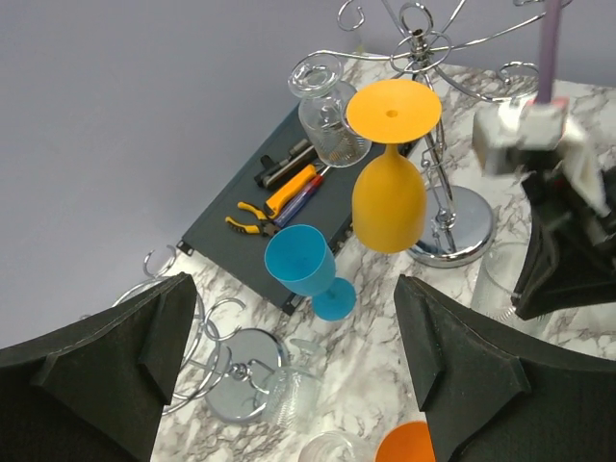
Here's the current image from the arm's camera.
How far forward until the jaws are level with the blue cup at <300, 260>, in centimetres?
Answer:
approx. 24.3 cm
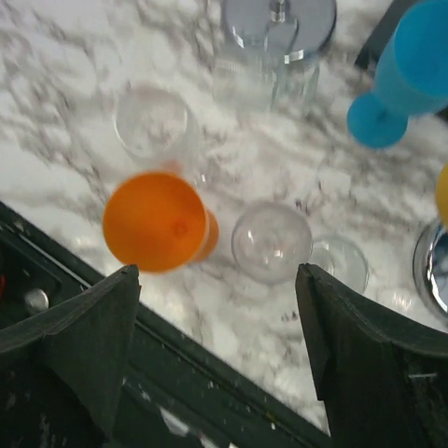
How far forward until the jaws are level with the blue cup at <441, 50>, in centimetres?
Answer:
approx. 26.0 cm
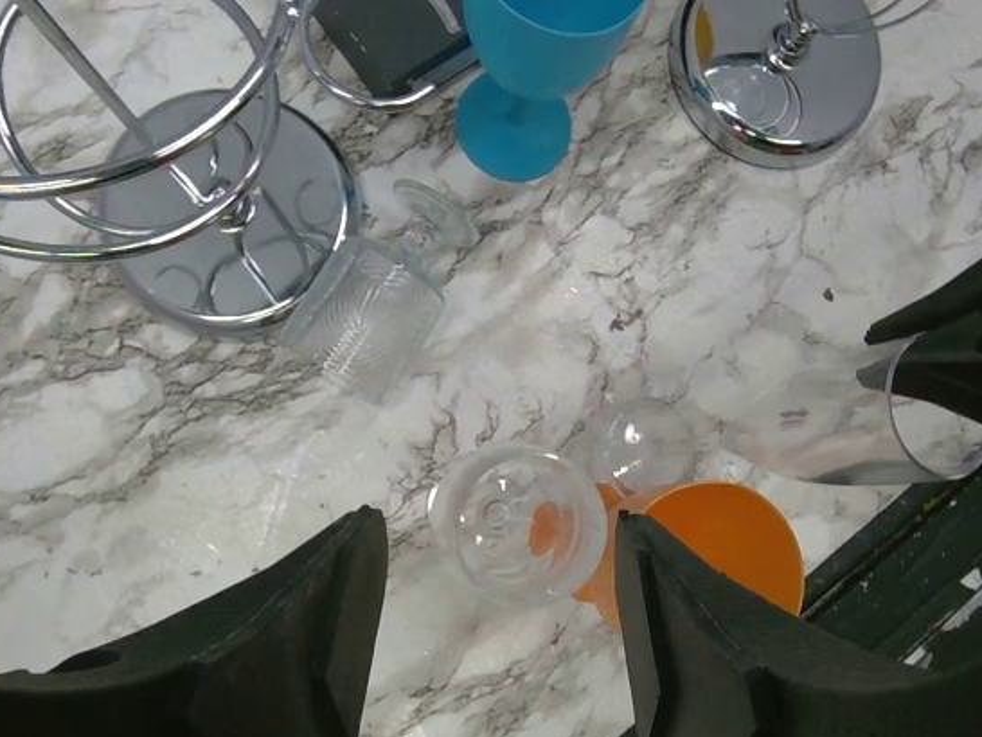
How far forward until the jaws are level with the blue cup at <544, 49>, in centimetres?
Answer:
approx. 24.1 cm
